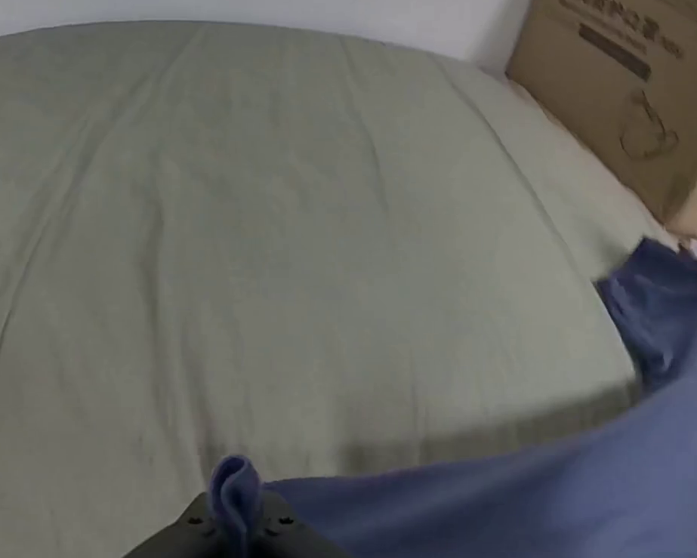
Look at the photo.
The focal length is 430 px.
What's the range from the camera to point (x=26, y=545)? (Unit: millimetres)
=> 134
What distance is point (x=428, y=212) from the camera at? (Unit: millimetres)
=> 413
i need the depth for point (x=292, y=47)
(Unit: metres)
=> 0.693
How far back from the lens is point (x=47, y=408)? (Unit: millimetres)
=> 184
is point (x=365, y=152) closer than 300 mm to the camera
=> No.
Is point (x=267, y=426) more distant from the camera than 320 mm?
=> No.
